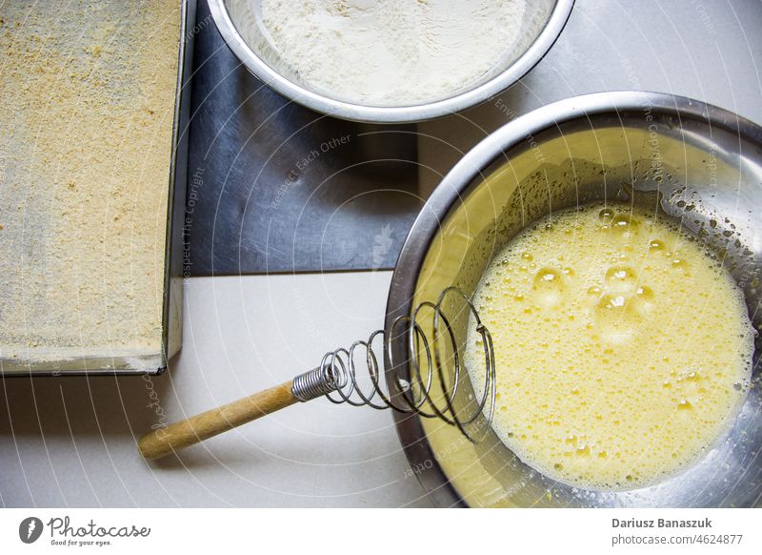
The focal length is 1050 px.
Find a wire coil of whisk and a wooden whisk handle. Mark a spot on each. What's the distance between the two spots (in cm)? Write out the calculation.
Wire coil of whisk: at (414, 373), depth ≈ 64.9 cm
Wooden whisk handle: at (215, 421), depth ≈ 71.5 cm
Gap in the image plane ≈ 13.9 cm
Depth gap = 71.5 − 64.9 = 6.6 cm
Total distance = √(gap in the image plane² + depth gap²) = √(13.9² + 6.6²) = 15.4 cm
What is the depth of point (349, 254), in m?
0.766
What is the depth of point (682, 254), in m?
0.712
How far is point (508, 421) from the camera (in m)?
0.696
